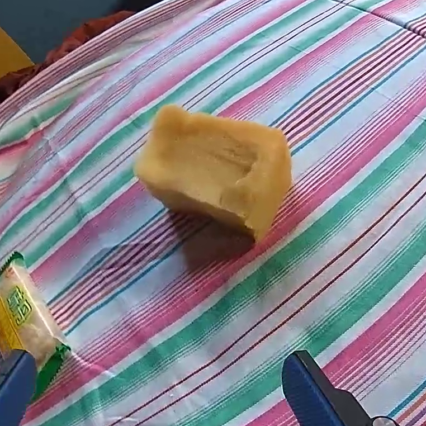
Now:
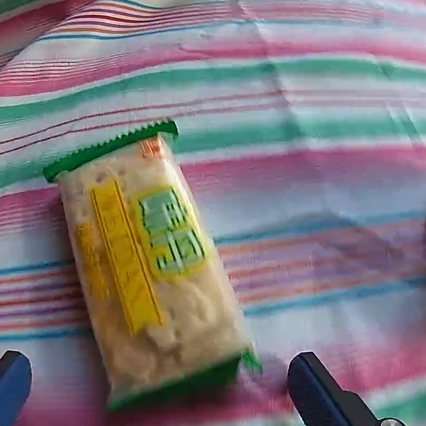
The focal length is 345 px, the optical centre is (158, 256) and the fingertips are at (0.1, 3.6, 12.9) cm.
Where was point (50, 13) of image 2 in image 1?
out of view
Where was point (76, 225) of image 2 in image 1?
out of view
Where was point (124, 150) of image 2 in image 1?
out of view
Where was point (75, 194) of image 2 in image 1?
out of view
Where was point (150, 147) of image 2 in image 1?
[8, 270]
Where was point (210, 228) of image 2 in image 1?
[49, 295]
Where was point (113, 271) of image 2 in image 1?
[4, 336]
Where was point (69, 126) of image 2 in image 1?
out of view
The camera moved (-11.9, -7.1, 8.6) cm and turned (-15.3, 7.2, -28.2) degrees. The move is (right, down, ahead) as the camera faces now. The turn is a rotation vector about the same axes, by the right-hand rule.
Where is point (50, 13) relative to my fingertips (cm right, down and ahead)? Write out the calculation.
Same point in image 1: out of view, so can't triangulate
Depth by eye ≈ 20.2 cm
Right of the camera ≈ -8.2 cm
Down from the camera ≈ -18.4 cm
Offset = (right, down, depth) - fingertips = (-8.2, -18.4, 20.2) - (0.1, 3.6, 12.9) = (-8.3, -22.0, 7.3) cm
Would the fingertips close on that exact spot? no
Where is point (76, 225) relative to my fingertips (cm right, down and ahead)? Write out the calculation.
Same point in image 1: out of view, so can't triangulate
Depth by eye ≈ 13.6 cm
Right of the camera = (x - centre x) * depth / focal length = (76 - 158) * 13.6 / 345 = -3.2 cm
Down from the camera = (y - centre y) * depth / focal length = (225 - 256) * 13.6 / 345 = -1.2 cm
Offset = (right, down, depth) - fingertips = (-3.2, -1.2, 13.6) - (0.1, 3.6, 12.9) = (-3.3, -4.8, 0.7) cm
Would the fingertips close on that exact spot? no
